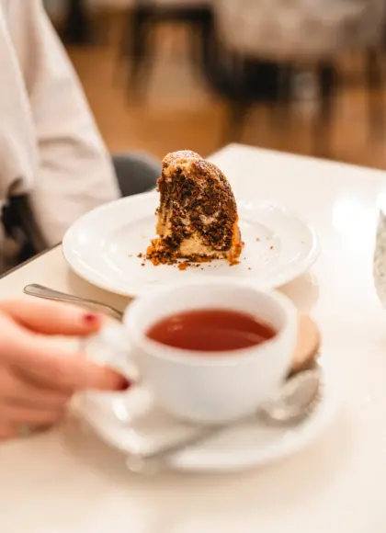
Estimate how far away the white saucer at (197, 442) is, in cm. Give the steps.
Endpoints: (81, 417), (336, 390)
Physical span ≈ 19.2 cm
Apparent span = √((336 - 81)² + (417 - 390)²) = 256 px
Focal length ≈ 720 px
Depth = focal length · physical span / apparent span = 720 · 19.2 / 256 = 54.0 cm
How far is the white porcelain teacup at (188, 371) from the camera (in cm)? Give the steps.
Endpoints: (85, 349), (294, 349)
Physical span ≈ 15.2 cm
Apparent span = 294 - 85 = 209 px
Depth = focal length · physical span / apparent span = 720 · 15.2 / 209 = 52.4 cm
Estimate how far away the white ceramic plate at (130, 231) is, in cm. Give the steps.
Endpoints: (62, 250), (315, 234)
Physical span ≈ 30.6 cm
Apparent span = √((315 - 62)² + (250 - 234)²) = 254 px
Depth = focal length · physical span / apparent span = 720 · 30.6 / 254 = 86.7 cm
